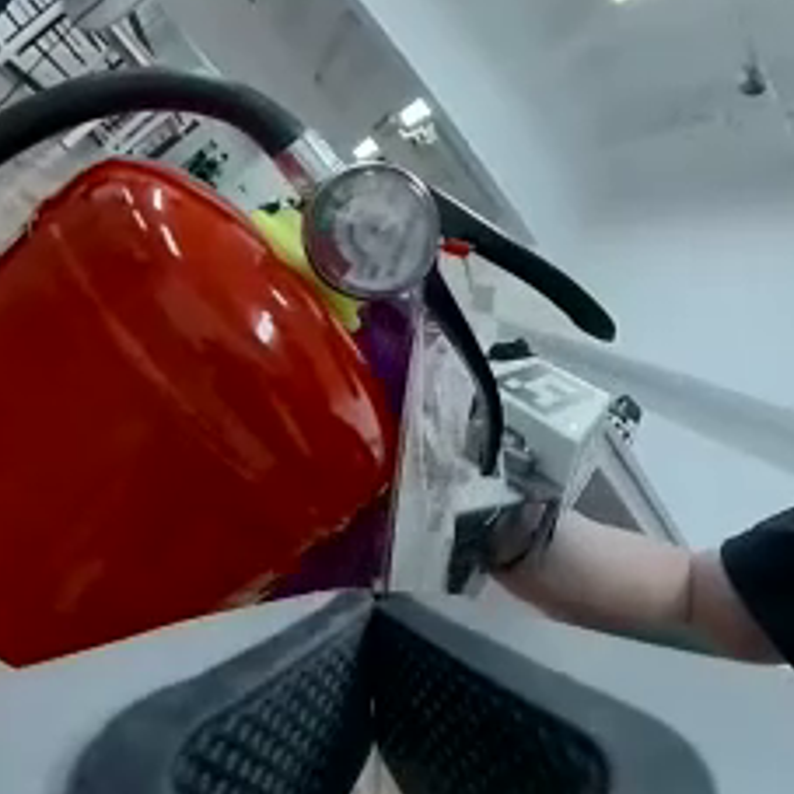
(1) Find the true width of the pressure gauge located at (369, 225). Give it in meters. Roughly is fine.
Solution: The physical width of the pressure gauge located at (369, 225) comes out to 0.04 m.
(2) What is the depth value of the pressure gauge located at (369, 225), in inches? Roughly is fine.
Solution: From the lens, the pressure gauge located at (369, 225) is about 5 in away.
